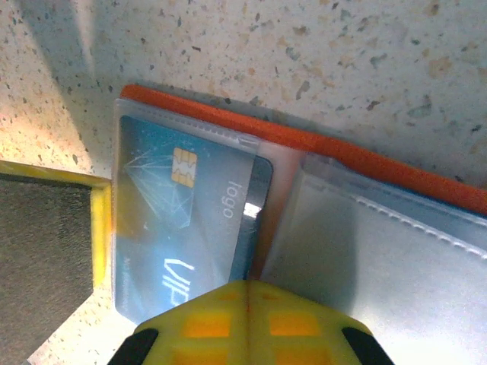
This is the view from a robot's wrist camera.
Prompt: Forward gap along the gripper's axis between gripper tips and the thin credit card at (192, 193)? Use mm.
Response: That'd be 13 mm.

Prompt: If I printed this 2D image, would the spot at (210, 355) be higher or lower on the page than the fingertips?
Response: The spot at (210, 355) is lower in the 2D image.

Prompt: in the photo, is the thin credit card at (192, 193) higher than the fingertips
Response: Yes.

